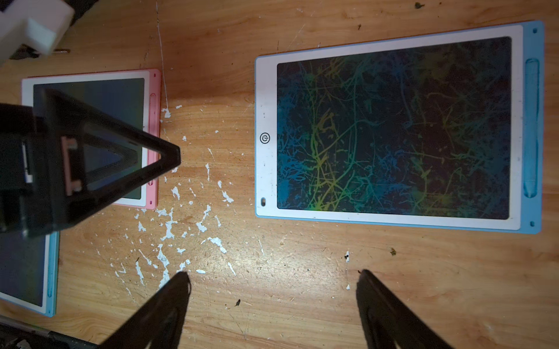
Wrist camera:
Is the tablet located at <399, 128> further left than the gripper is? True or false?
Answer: false
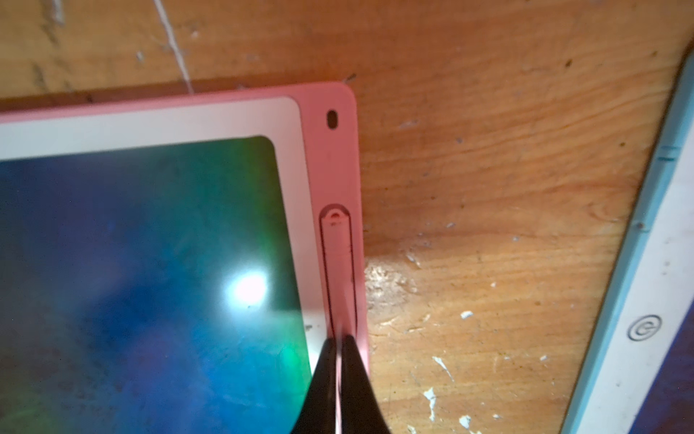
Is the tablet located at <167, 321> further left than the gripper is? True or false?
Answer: true
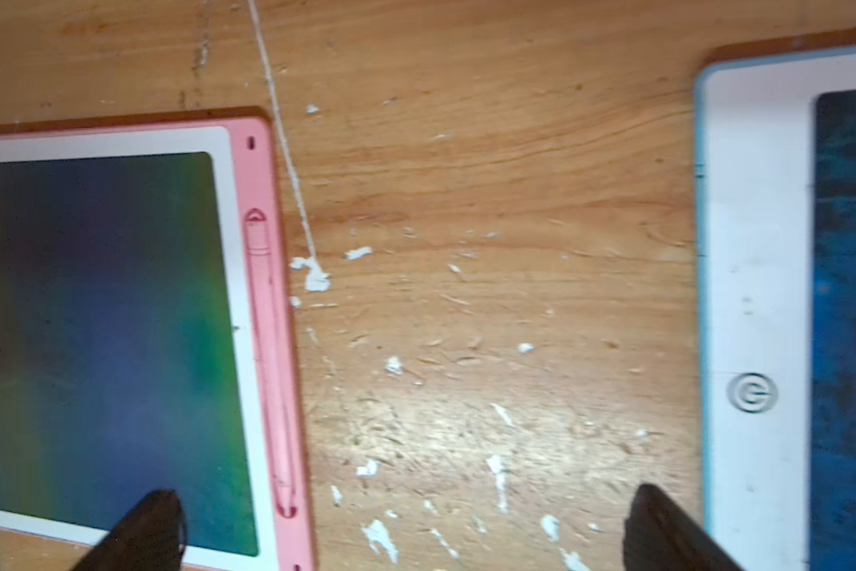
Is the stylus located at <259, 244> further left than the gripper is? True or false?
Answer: true
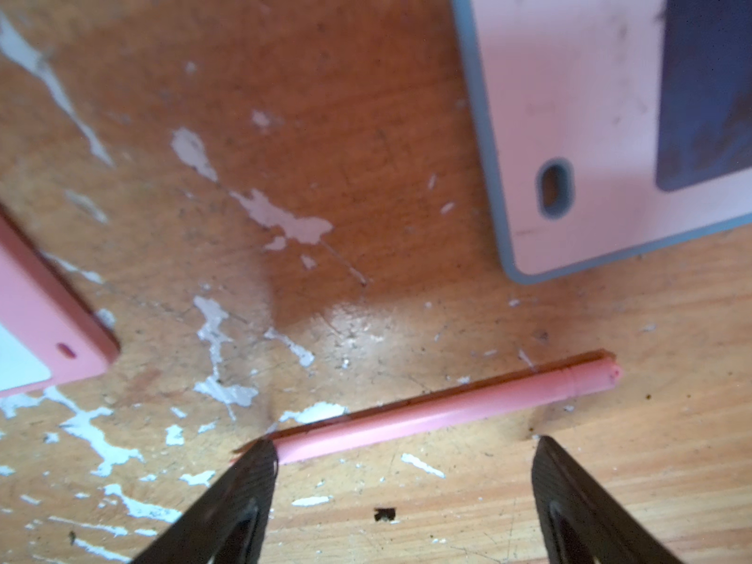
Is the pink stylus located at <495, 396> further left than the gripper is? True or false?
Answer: false
